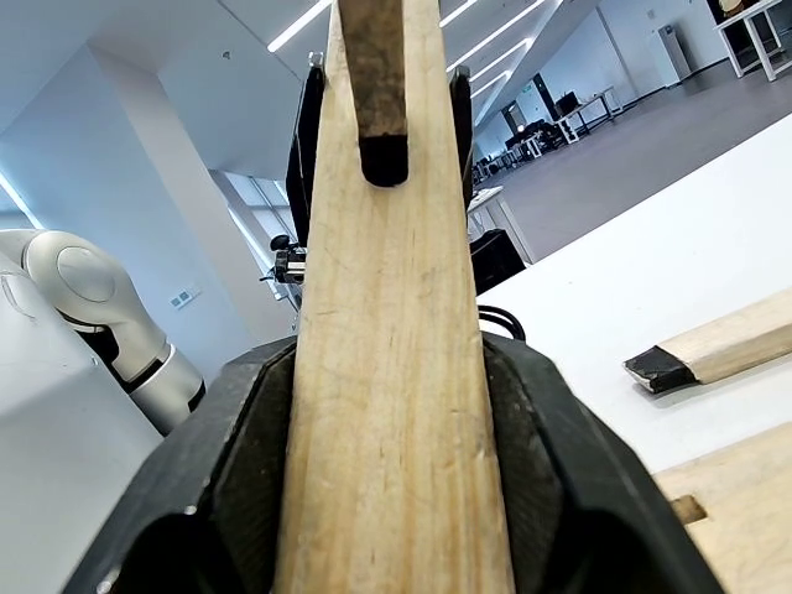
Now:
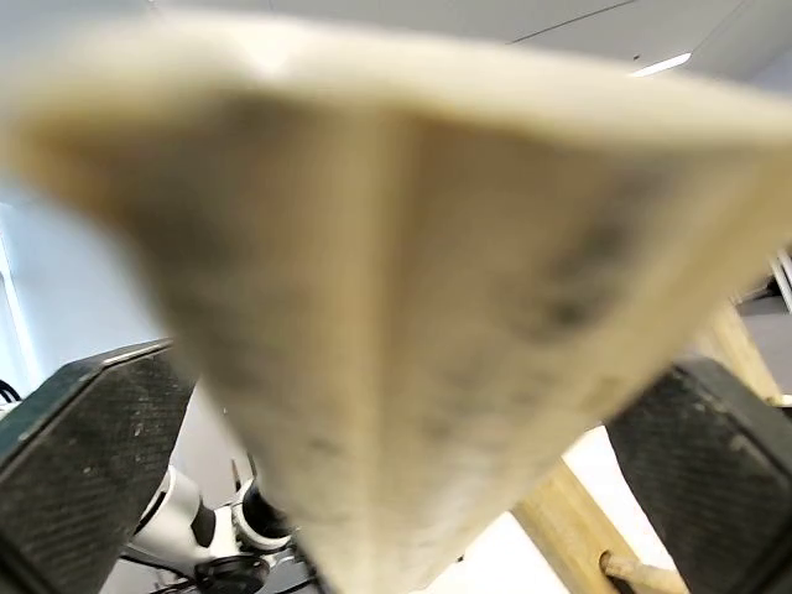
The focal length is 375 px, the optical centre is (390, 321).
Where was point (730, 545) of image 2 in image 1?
on the gripper
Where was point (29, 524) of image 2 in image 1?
on the gripper
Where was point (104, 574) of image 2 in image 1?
on the gripper
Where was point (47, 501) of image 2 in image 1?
on the gripper
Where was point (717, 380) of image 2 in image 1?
moved
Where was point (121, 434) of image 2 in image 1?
on the gripper
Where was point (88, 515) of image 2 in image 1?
on the gripper
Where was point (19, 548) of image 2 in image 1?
on the gripper
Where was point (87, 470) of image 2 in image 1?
on the gripper
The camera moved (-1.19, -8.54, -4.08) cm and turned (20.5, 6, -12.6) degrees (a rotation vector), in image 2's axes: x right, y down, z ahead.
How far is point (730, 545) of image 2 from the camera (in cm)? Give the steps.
Match in image 1: it moves with the camera, so can't triangulate
Estimated depth ~ 6.4 cm
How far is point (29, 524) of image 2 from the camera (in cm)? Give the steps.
Match in image 1: it moves with the camera, so can't triangulate
Estimated depth ~ 5.5 cm
